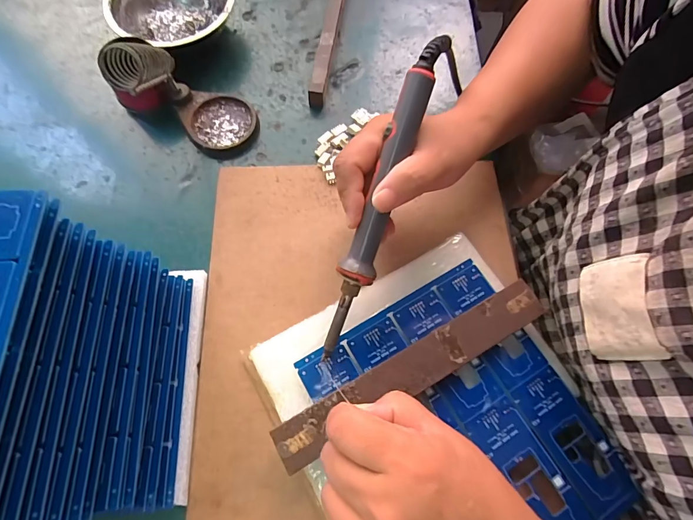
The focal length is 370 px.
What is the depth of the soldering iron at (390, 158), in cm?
24.3
